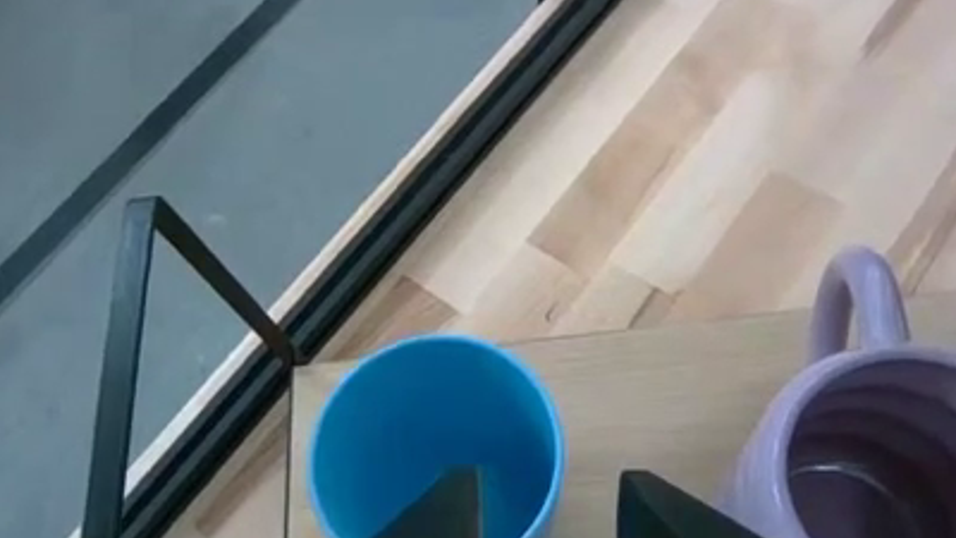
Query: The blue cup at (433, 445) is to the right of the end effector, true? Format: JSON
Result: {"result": false}
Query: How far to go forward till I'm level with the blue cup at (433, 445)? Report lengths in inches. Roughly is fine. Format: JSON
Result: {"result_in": 7}
